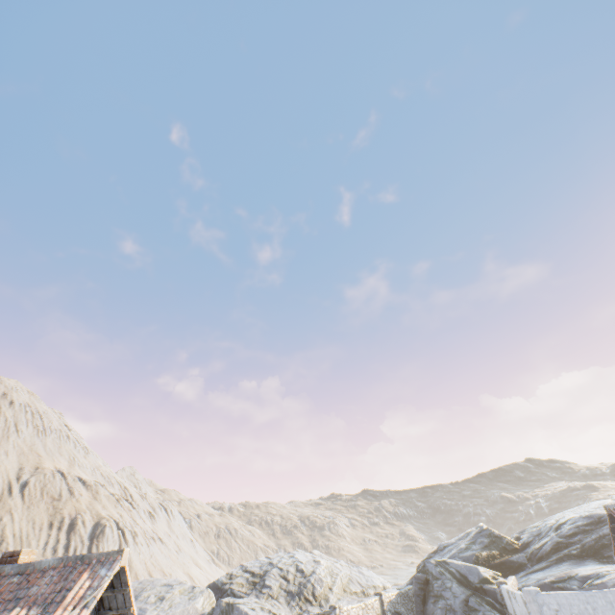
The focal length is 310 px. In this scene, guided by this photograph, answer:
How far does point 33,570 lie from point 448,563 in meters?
29.9

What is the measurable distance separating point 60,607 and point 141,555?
2118 inches

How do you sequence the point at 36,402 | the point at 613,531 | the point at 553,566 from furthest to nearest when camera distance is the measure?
the point at 36,402
the point at 553,566
the point at 613,531

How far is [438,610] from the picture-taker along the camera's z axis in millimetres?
22641

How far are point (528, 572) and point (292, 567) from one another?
20282mm

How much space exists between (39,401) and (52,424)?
11.0 metres

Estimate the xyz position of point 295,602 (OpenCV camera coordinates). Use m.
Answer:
(-0.97, 23.86, 24.83)

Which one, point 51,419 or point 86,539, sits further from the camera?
point 51,419

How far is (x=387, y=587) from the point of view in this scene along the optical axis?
30109 millimetres

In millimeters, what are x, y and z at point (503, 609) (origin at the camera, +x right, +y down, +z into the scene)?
(13593, 21008, 21375)

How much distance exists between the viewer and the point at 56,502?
158ft

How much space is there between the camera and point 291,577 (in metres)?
28.1

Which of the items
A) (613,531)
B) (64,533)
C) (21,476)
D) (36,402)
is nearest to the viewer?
(613,531)

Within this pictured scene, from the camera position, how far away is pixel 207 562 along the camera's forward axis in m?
72.6

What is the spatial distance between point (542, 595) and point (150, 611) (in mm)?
25047

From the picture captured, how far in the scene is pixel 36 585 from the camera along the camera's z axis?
6543 mm

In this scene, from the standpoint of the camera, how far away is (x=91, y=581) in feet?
21.4

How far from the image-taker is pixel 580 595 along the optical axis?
600 inches

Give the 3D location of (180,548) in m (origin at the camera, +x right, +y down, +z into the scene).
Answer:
(-27.66, 52.30, 66.81)

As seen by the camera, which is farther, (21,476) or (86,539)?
(21,476)

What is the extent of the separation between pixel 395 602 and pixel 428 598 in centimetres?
263

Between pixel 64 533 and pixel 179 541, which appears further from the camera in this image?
pixel 179 541

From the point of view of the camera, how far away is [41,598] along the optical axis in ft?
20.5
